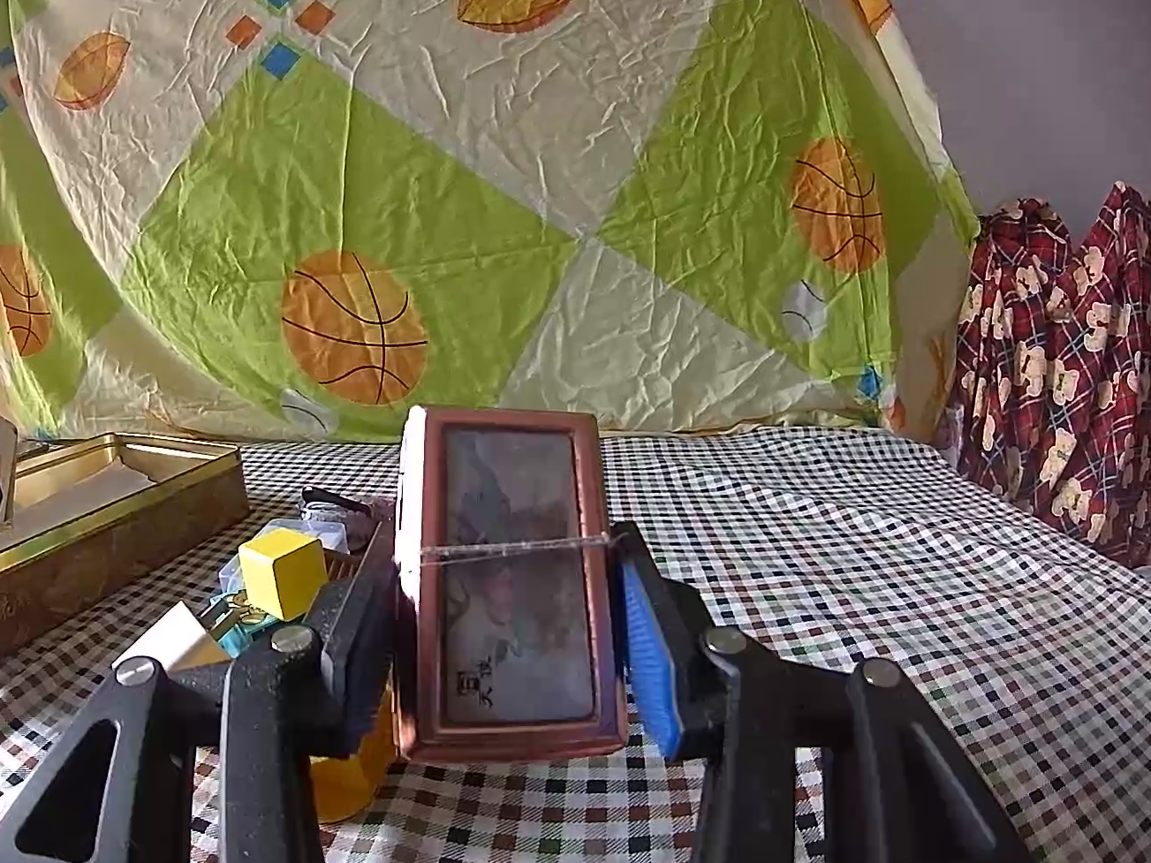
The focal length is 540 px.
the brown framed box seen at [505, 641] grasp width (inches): 1.5
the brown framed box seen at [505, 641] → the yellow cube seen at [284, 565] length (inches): 5.4
